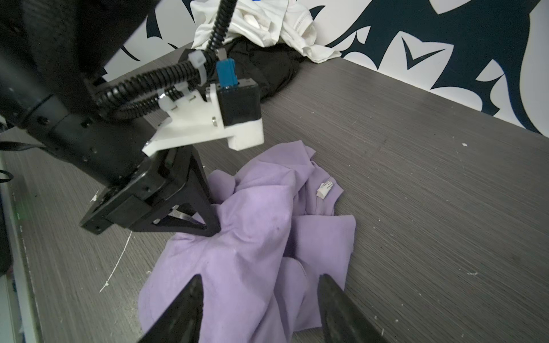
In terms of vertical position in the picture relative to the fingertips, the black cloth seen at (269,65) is further up.
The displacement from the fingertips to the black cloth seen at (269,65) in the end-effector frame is 2.0 cm right, 9.5 cm up and 43.0 cm forward.
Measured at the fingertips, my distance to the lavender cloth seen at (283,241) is 8.5 cm.
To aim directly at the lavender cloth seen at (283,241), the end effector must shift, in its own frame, down.
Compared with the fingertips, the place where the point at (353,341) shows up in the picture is lower.
